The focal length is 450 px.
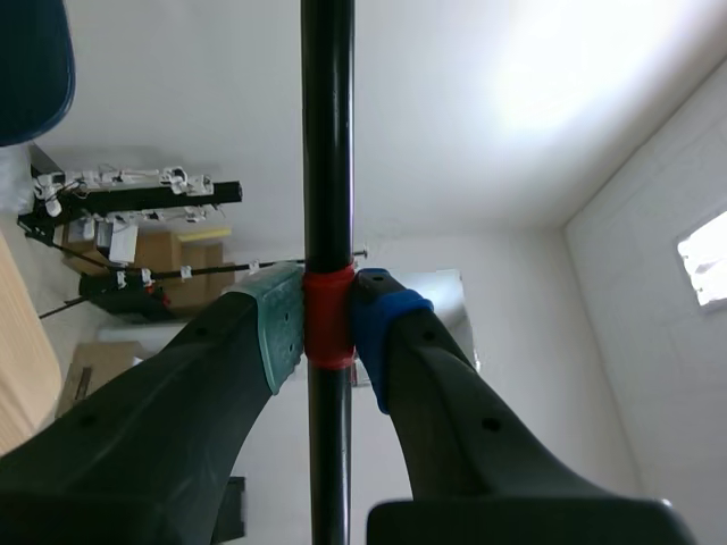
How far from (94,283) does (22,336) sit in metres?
1.363

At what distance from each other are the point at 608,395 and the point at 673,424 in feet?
1.327

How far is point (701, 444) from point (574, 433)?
0.574m

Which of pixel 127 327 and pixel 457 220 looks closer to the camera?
pixel 127 327

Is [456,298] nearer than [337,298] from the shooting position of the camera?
No

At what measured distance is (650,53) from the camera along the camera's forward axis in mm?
1538

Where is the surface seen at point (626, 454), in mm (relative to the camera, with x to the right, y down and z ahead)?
(1360, 982, 2333)

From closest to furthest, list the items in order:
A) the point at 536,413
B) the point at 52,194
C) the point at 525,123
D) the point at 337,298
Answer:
1. the point at 337,298
2. the point at 52,194
3. the point at 525,123
4. the point at 536,413

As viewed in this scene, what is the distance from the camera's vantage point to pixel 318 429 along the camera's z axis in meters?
0.128

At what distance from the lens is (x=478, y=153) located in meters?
1.898

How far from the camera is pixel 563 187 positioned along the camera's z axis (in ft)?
7.370

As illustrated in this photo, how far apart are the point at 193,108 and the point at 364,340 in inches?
61.88

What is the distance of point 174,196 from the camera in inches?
63.59

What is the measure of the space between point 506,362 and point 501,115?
130.8cm

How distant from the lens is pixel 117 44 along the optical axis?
48.46 inches

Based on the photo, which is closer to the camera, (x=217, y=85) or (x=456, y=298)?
(x=217, y=85)

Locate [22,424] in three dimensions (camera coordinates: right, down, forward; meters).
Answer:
(-0.354, 0.156, 0.445)

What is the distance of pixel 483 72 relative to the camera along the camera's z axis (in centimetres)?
150.4

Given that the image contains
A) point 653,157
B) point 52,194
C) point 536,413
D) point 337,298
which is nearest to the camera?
point 337,298

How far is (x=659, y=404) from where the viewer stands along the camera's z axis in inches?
82.03

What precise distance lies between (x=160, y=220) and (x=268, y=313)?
1.971m

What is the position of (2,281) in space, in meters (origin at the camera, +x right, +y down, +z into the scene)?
(-0.366, 0.011, 0.436)

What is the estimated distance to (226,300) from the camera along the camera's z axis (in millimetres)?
98
